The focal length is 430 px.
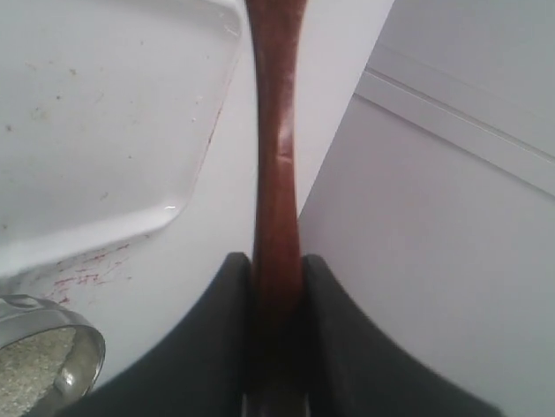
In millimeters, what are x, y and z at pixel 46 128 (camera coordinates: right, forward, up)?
(-133, 251, 46)

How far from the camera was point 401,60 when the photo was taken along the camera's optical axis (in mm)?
849

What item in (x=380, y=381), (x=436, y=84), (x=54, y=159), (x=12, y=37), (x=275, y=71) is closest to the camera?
(x=380, y=381)

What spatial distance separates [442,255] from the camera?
0.911m

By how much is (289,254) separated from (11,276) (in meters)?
0.254

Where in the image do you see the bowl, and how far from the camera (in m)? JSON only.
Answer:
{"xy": [83, 344], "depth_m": 0.306}

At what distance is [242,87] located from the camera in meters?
0.385

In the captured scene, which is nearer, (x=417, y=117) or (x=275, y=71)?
(x=275, y=71)

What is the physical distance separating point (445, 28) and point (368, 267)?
1.744ft

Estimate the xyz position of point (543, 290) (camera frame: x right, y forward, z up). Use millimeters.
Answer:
(490, 817, -149)

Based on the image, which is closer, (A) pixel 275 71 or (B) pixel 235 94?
(A) pixel 275 71

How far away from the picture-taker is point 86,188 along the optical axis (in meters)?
0.298

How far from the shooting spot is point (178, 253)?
43.8 cm

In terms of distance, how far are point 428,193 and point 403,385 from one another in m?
0.878

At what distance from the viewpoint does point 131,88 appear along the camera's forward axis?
0.940ft

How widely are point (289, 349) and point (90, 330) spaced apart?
0.229 m

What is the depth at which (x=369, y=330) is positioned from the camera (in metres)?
0.081

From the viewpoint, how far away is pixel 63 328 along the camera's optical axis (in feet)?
0.860
